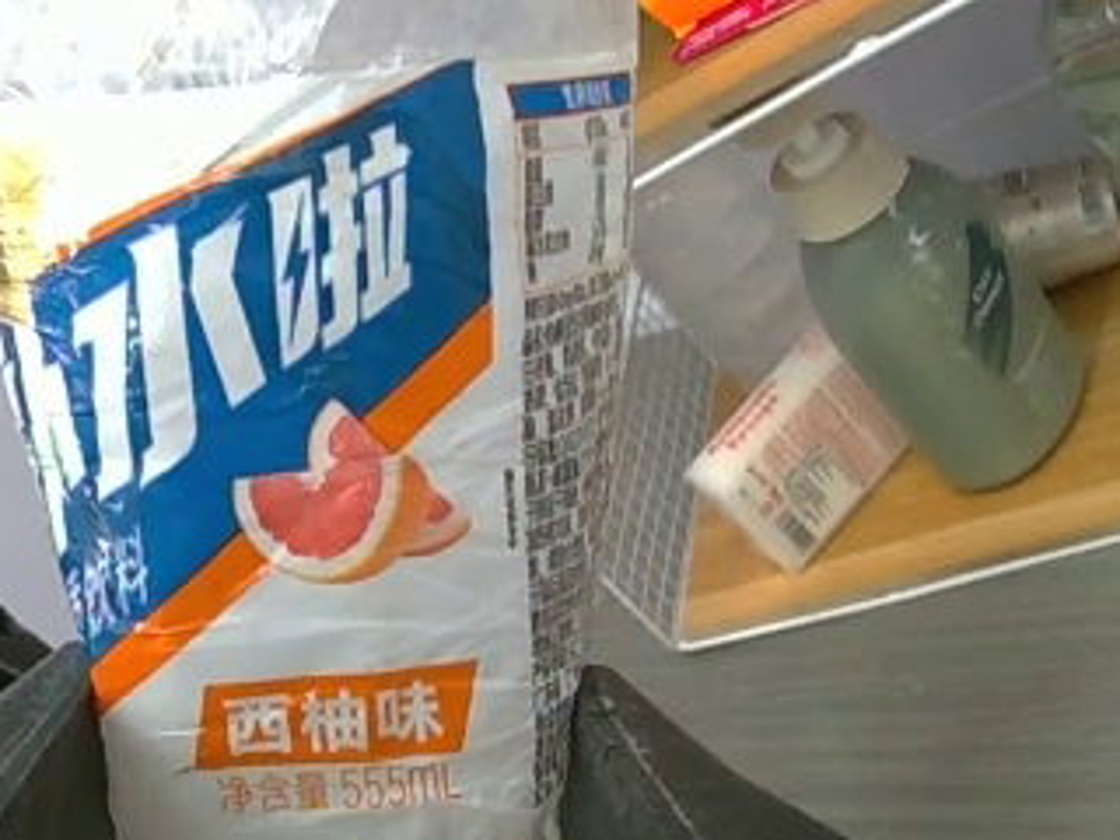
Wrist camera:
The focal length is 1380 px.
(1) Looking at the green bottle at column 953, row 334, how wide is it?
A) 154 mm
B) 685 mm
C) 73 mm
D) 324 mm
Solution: C
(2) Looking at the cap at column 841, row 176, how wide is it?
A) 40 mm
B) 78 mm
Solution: A
